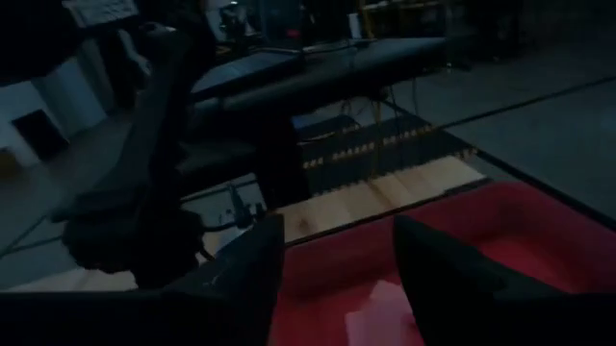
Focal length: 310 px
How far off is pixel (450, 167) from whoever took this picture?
Approximately 46 cm
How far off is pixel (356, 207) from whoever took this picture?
Approximately 43 cm
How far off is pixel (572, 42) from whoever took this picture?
Approximately 362 cm
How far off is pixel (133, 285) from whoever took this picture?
Approximately 38 cm
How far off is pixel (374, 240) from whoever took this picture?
Approximately 30 cm
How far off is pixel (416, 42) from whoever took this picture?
Approximately 61 cm
